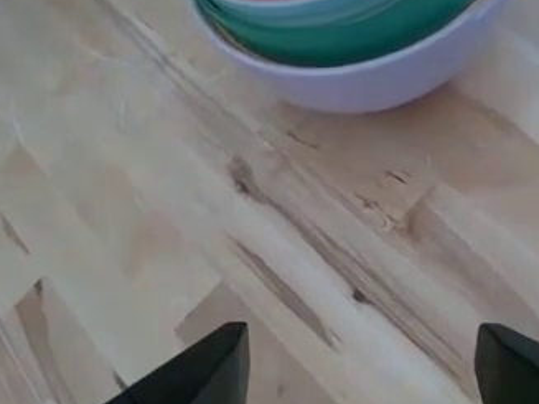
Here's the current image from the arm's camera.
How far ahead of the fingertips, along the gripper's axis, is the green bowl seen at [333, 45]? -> Approx. 15.5 cm
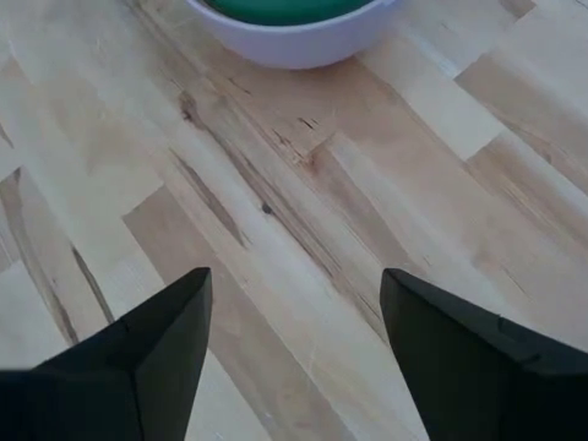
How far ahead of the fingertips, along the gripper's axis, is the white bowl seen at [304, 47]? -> Approx. 16.7 cm
